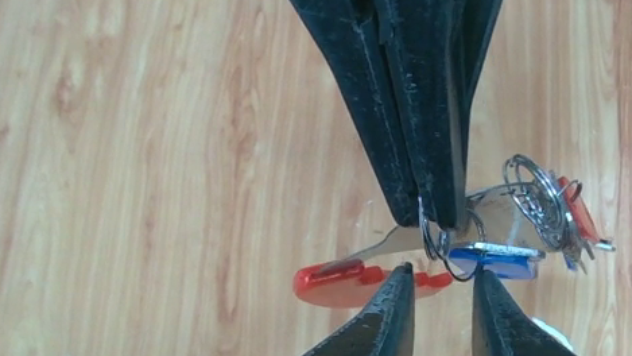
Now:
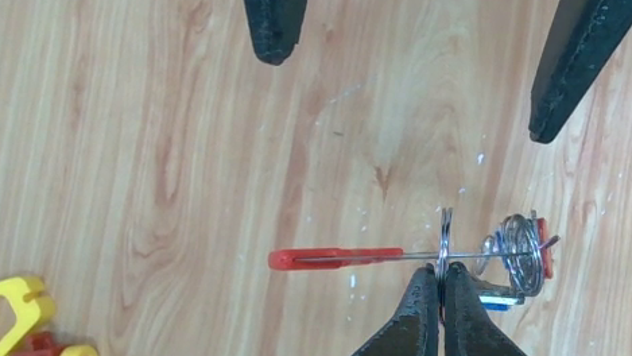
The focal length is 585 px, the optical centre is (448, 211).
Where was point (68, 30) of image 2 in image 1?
[139, 175]
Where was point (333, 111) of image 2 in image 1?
[371, 211]
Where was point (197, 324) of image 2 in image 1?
out of view
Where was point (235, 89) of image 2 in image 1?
[281, 205]
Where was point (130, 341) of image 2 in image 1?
out of view
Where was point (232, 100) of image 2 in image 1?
[280, 215]
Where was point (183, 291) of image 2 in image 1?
out of view
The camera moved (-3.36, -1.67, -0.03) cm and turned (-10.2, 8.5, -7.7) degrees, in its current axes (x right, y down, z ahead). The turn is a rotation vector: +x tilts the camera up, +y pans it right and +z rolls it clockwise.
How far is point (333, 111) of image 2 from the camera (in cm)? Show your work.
Same point in image 1: (371, 211)
Lens distortion: small
With the camera's turn undone = (371, 211) rotated by (10.2, -8.5, 7.7) degrees = (286, 87)
Parallax in x = 286 − 333 = -47 px
Pixels from centre = 286 − 448 = -162 px
Depth = (focal length × move right − pixels from centre × move ahead) ÷ parallax = (585 × (-3.36) − (-162) × (-0.03)) ÷ (-47) = (-1965.6 − 4.86) ÷ (-47) = -1970.46 ÷ (-47) = 41.9 cm
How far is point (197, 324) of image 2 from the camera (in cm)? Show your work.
Same point in image 1: out of view, so can't triangulate
Depth by eye ≈ 42.3 cm
